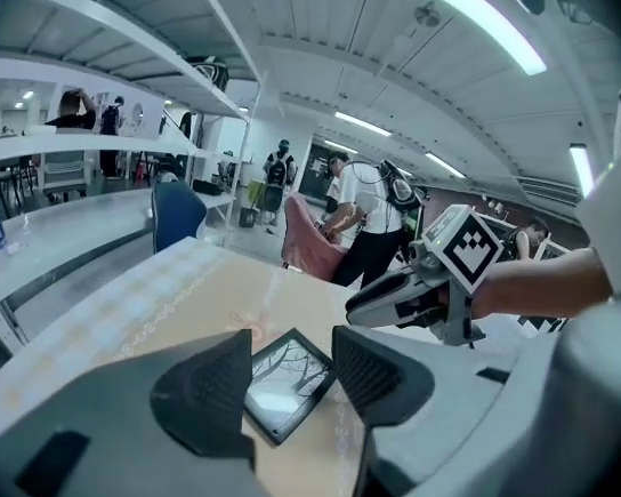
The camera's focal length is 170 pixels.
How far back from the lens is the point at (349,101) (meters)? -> Roughly 2.867 meters from the viewpoint.
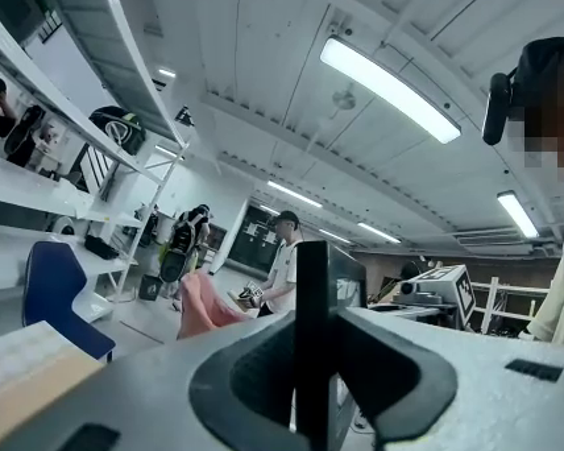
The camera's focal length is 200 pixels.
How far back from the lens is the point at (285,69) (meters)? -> Roughly 1.715 meters from the viewpoint.
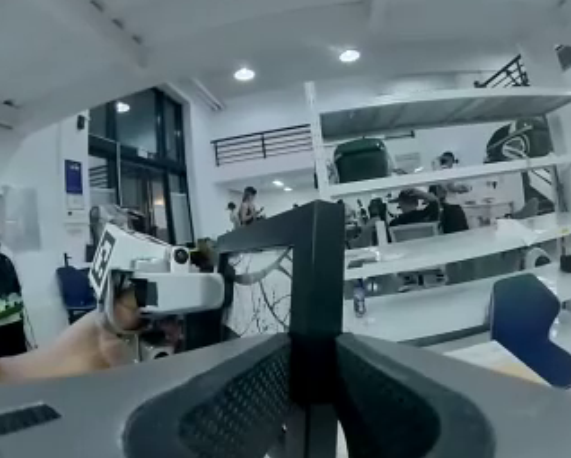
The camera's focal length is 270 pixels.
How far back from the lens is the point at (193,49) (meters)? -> Roughly 2.050 meters from the viewpoint.
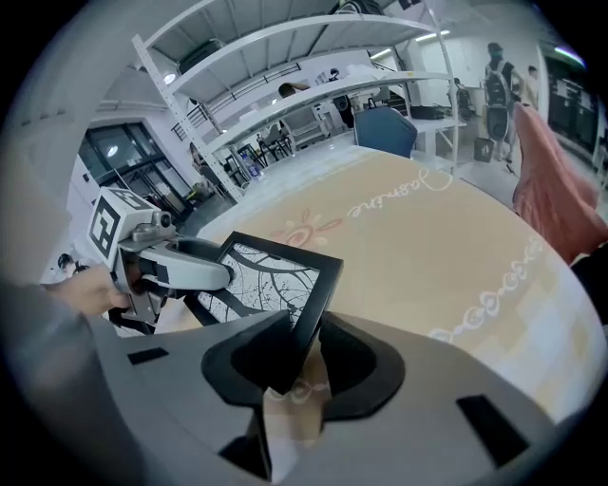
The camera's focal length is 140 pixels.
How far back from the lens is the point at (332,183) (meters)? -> Roughly 0.261 meters from the viewpoint.
